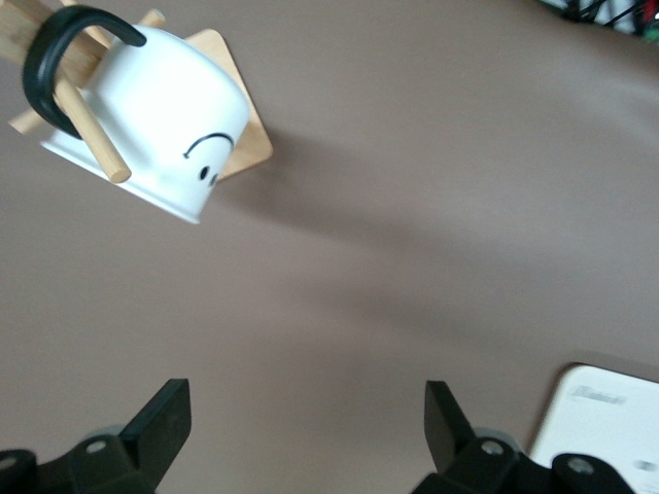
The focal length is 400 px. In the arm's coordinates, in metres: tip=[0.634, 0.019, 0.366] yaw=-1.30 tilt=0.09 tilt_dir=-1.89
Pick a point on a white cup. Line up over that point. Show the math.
White cup: at (172, 112)
Where the gripper would land: (303, 259)
Gap right in the picture ≈ -0.067 m
Gap up in the picture ≈ 0.130 m
Picture right, in the arm's axes = (cos(yaw), sin(yaw)) = (cos(-1.30), sin(-1.30)) = (0.267, -0.964)
Picture up, in the arm's axes = (-sin(yaw), cos(yaw)) = (0.964, 0.267)
Move = gap right × picture right + gap up × picture up = -0.067 × (0.267, -0.964) + 0.130 × (0.964, 0.267) = (0.107, 0.099) m
New position = tip + move = (0.634, 0.019) + (0.107, 0.099) = (0.741, 0.118) m
Length of the move = √(0.107² + 0.099²) = 0.146 m
Lined up already (within 0.02 m)? 0.146 ≥ 0.02, so no
